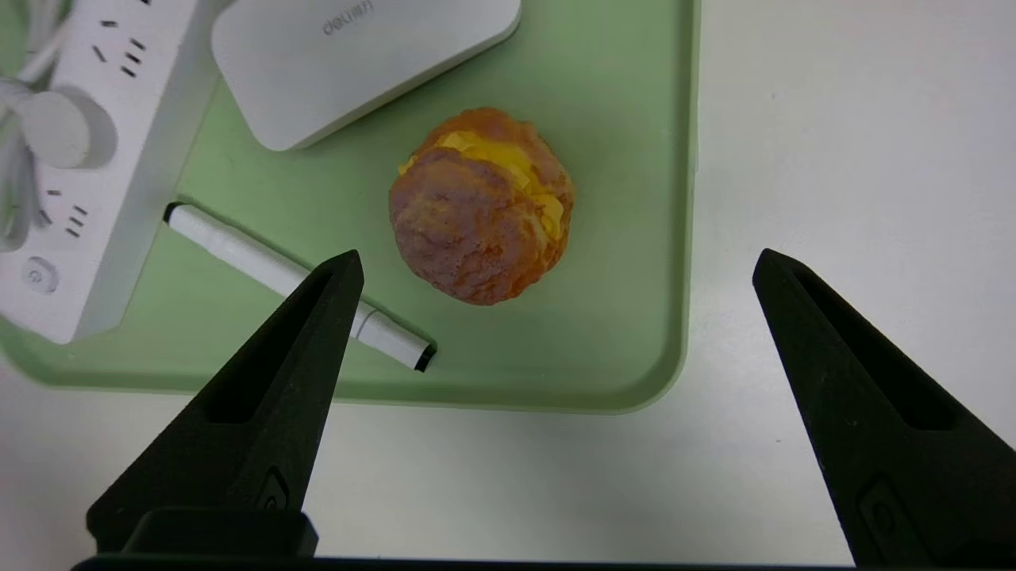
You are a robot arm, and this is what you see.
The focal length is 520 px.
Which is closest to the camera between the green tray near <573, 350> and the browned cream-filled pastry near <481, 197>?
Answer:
browned cream-filled pastry
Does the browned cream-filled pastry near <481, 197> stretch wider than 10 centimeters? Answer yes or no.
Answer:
No.
